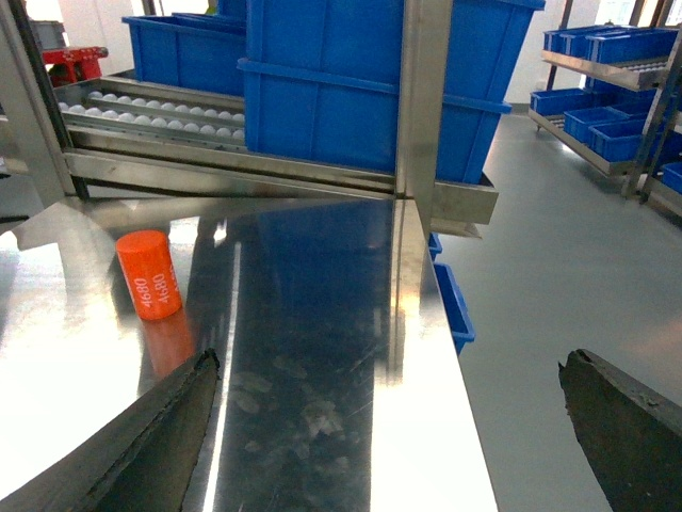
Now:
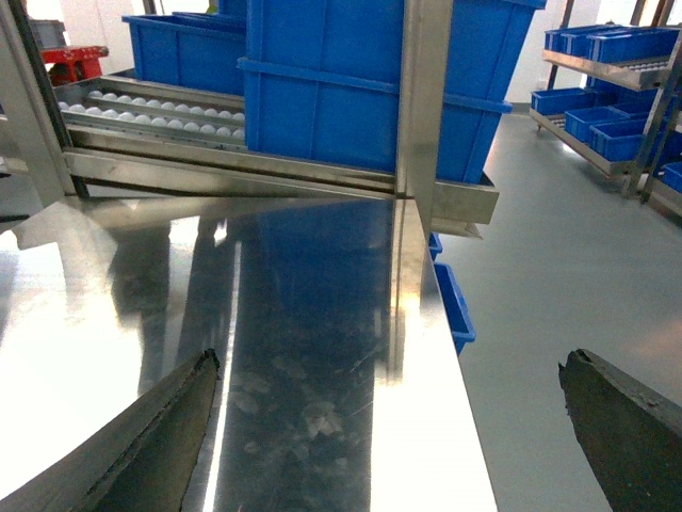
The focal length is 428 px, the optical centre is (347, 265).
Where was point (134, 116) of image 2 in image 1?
[134, 117]
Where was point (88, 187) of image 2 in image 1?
[89, 187]
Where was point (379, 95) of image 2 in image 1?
[379, 96]
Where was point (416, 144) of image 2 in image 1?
[415, 145]
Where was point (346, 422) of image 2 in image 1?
[347, 422]
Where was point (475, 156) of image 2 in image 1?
[475, 156]
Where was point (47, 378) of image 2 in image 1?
[48, 378]
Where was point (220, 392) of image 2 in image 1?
[220, 391]
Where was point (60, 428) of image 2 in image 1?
[61, 428]
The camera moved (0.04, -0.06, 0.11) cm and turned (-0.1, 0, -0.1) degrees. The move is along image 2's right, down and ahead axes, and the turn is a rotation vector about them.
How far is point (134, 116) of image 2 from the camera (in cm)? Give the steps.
Match in image 1: (134, 117)
Lens distortion: small
Corrected for the turn = (134, 117) rotated by (0.1, 0, 0.1) degrees = (134, 116)
Disparity in x = 134 - 134 = 0 px, too small to triangulate
Estimated depth ≈ 99.4 cm
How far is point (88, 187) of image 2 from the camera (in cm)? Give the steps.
Match in image 1: (89, 187)
Lens distortion: small
Corrected for the turn = (89, 187) rotated by (0.1, 0, 0.1) degrees = (89, 186)
Disparity in x = 89 - 88 = 1 px, too small to triangulate
Estimated depth ≈ 78.4 cm
